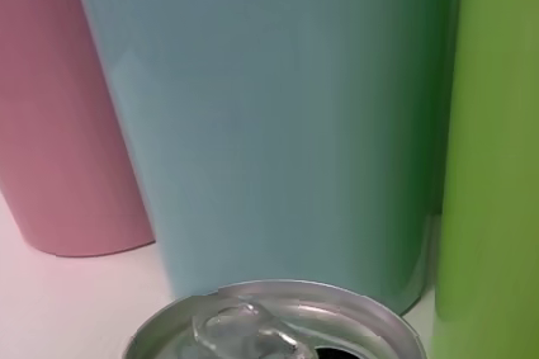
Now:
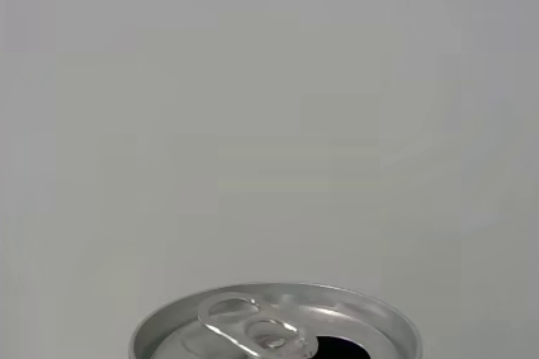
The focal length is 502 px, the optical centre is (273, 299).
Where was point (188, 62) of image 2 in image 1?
out of view
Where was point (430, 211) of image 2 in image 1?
out of view
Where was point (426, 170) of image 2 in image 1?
out of view
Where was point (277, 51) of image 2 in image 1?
out of view
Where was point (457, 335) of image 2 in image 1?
out of view
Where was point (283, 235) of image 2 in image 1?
out of view
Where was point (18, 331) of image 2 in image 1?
out of view
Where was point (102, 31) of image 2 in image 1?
out of view
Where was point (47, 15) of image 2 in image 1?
out of view
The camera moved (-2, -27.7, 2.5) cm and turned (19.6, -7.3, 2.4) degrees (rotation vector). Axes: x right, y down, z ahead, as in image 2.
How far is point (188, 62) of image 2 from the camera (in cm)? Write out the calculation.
Same point in image 1: out of view, so can't triangulate
Depth by eye ≈ 27.7 cm
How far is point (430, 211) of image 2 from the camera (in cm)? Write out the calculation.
Same point in image 1: out of view, so can't triangulate
Depth by eye ≈ 22.1 cm
